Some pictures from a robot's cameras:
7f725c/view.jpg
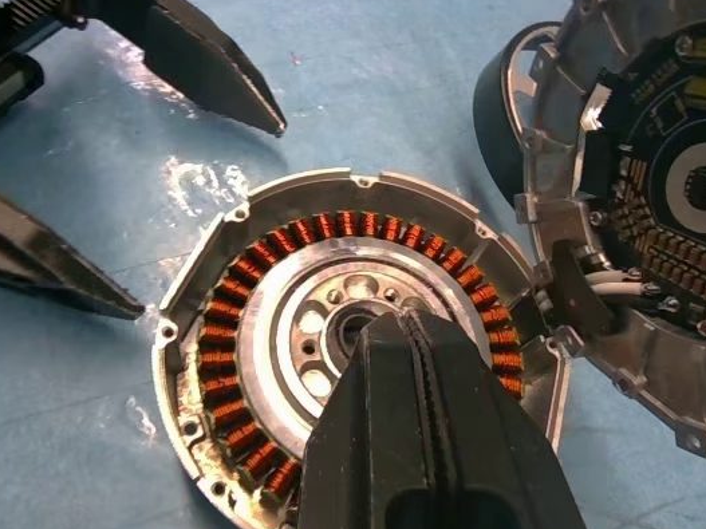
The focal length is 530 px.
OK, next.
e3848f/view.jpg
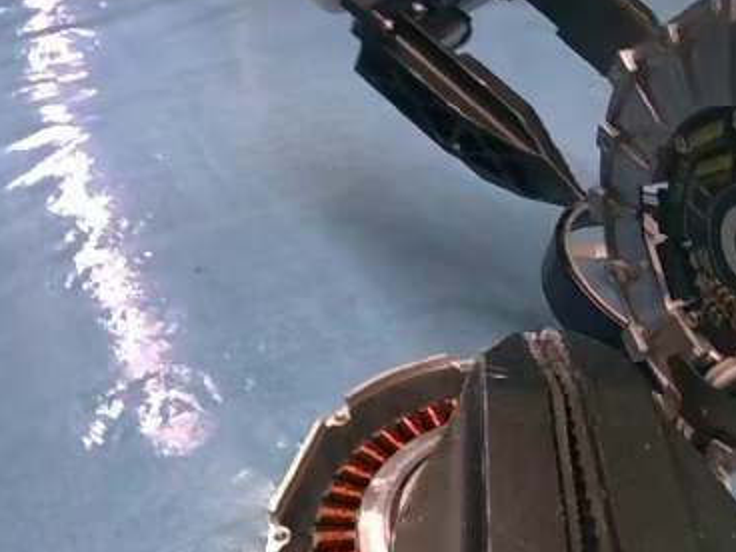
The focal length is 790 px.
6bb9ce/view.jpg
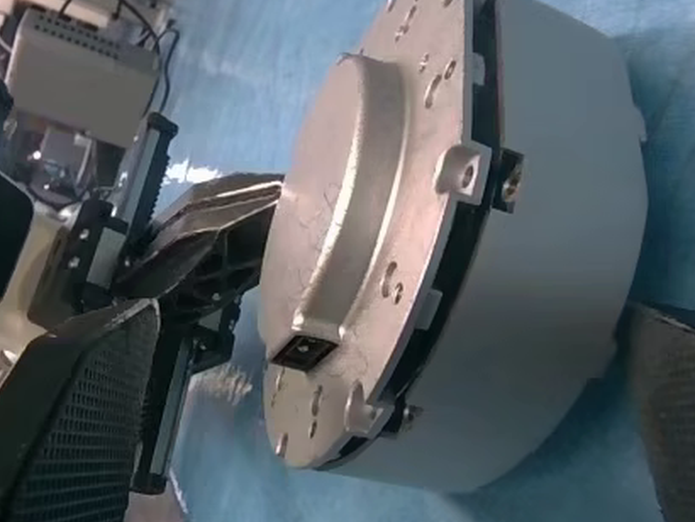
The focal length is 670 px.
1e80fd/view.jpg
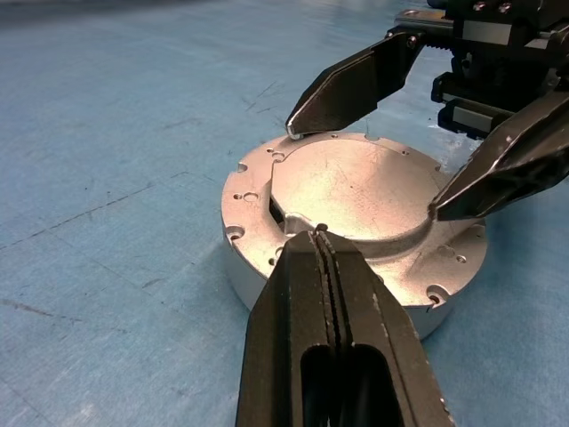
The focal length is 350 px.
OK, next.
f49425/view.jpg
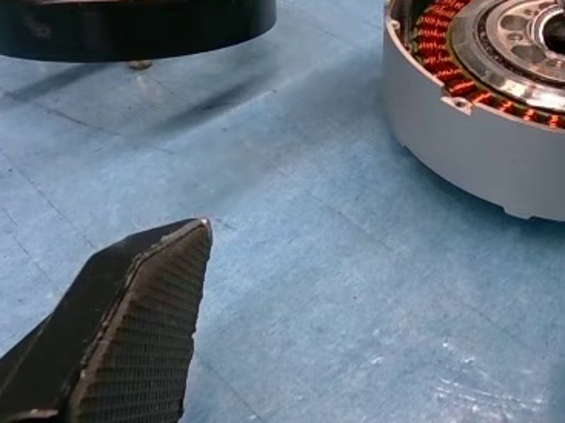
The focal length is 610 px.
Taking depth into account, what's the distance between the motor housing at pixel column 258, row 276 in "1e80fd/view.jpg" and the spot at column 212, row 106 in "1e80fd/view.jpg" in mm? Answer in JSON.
{"result_mm": 193}

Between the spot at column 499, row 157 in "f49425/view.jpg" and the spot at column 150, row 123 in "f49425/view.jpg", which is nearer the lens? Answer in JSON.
{"result": "spot at column 499, row 157 in \"f49425/view.jpg\""}

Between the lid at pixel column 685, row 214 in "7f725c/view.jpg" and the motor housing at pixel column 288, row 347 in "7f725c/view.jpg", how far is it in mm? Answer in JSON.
{"result_mm": 83}

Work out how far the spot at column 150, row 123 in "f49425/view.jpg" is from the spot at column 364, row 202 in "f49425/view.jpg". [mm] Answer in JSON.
{"result_mm": 63}

